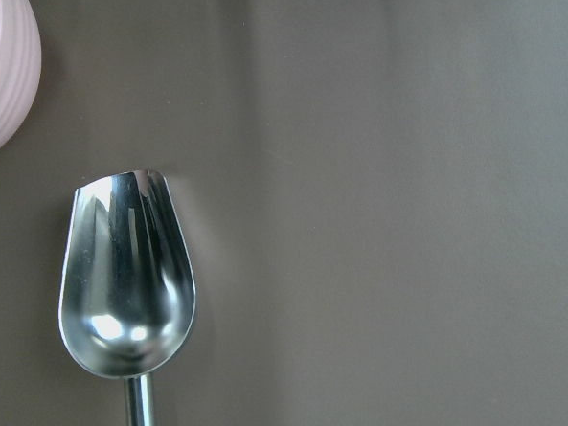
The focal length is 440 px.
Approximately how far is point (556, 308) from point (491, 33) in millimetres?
208

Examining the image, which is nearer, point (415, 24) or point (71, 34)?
point (415, 24)

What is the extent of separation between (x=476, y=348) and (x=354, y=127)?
7.33 inches

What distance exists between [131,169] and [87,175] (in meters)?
0.036

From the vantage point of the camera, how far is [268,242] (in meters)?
0.337

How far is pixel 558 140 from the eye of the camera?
31.9 cm

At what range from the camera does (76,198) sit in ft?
1.067

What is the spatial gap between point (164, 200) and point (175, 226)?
0.073 ft

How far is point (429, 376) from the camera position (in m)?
0.324

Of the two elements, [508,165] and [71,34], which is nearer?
[508,165]

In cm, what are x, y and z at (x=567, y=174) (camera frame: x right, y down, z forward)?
(20.7, -2.8, 31.8)

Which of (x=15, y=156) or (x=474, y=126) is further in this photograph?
(x=15, y=156)

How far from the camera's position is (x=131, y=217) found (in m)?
0.329

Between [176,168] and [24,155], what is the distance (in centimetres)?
12.4

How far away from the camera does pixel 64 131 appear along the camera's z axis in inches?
13.90

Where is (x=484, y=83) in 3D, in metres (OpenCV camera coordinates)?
(0.148, -0.096, 0.325)

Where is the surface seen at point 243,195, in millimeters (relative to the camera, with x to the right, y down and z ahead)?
(-31, -13, 339)

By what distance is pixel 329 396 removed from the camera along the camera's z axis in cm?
33.0

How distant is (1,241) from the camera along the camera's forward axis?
35.6 cm

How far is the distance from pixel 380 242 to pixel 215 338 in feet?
0.476

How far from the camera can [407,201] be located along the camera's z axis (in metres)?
0.328
